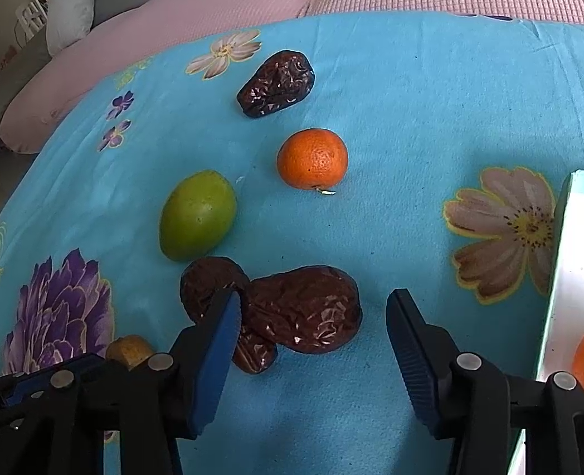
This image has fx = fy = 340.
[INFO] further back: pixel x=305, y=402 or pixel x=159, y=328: pixel x=159, y=328
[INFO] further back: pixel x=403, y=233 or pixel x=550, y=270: pixel x=403, y=233
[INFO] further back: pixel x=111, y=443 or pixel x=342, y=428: pixel x=111, y=443
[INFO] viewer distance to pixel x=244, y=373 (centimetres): 14.0
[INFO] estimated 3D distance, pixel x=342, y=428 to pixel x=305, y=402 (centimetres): 1.8
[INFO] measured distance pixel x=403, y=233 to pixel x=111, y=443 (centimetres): 18.7
